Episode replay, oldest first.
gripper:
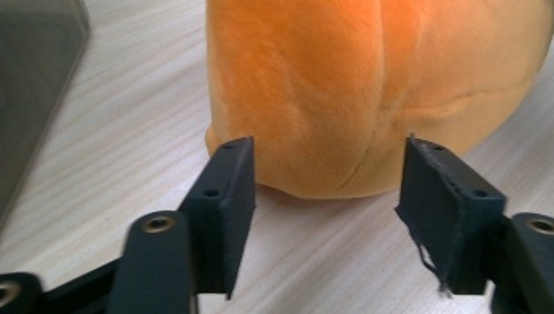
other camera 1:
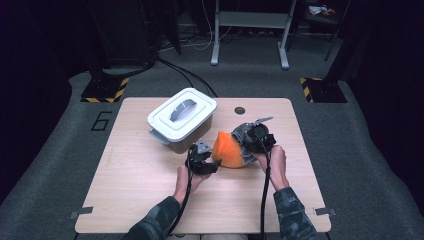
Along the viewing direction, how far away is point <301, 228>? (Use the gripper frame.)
15.6 centimetres

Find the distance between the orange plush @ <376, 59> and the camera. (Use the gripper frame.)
10.5 centimetres

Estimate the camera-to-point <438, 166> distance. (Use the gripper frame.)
8.1 centimetres

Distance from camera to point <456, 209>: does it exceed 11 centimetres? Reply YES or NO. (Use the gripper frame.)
NO

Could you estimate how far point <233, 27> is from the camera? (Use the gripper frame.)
11.7 centimetres

